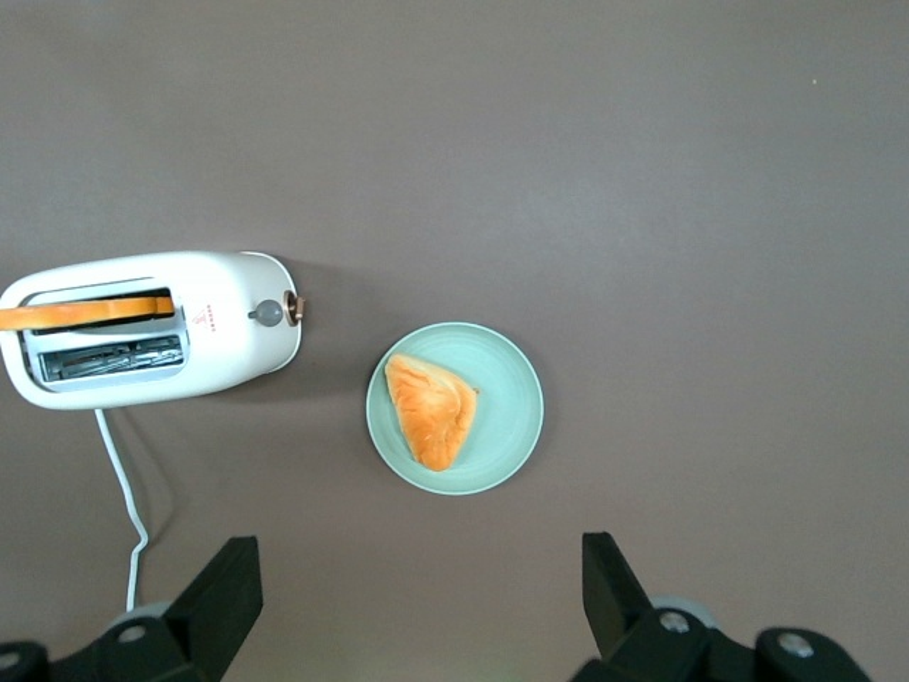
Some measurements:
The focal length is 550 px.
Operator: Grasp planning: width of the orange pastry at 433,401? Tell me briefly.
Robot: A gripper closing on the orange pastry at 433,401 needs an opening of about 97 mm.
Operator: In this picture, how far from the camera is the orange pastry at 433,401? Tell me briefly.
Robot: The orange pastry at 433,401 is at a depth of 588 mm.
